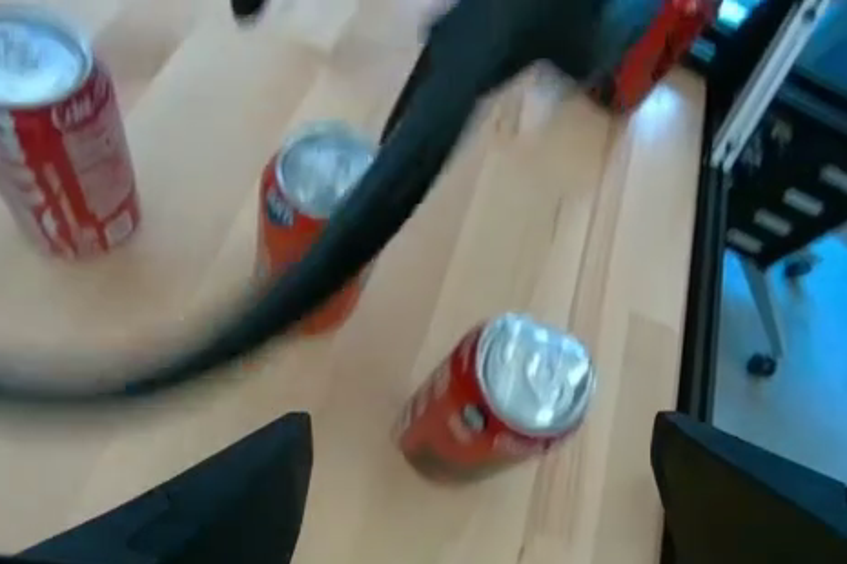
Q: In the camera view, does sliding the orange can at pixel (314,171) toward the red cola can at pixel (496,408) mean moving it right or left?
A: Right.
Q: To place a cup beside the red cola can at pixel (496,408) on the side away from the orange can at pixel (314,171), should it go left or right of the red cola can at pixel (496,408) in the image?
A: Right.
